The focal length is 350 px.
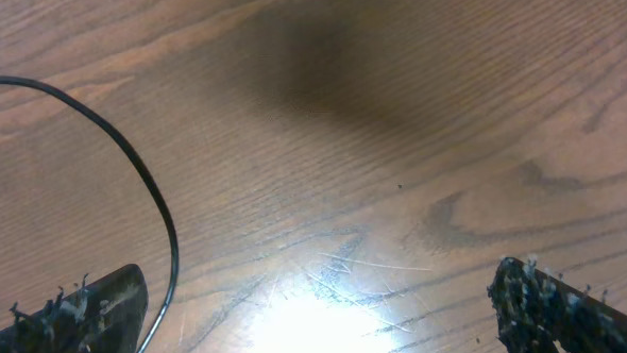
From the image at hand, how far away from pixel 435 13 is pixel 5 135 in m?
0.35

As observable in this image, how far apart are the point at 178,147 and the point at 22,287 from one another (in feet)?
0.54

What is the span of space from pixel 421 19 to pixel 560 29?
10.0 cm

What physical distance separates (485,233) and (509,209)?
24 millimetres

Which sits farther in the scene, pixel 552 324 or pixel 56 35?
pixel 56 35

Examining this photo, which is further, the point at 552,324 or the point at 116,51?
the point at 116,51

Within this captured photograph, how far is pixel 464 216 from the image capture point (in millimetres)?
248

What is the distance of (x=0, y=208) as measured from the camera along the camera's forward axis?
268 millimetres

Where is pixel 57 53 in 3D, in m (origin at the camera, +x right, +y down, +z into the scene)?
(-0.202, -0.097, 0.268)

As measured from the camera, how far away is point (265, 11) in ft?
0.85

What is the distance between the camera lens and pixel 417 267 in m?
0.25

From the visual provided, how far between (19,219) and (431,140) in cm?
32.3

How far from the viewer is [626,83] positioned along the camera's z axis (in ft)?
0.80

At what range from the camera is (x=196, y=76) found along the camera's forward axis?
0.26 m

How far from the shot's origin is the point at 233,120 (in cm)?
26.0

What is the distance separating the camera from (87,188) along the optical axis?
264mm

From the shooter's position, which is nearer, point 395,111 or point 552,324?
point 552,324

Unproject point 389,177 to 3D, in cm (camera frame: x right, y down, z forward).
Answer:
(5.5, 0.0, 25.2)

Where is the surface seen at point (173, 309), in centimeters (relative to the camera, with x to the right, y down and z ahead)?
(-10.5, 10.0, 25.8)

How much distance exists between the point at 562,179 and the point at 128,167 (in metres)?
0.32

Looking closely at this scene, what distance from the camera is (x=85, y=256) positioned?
26.3cm
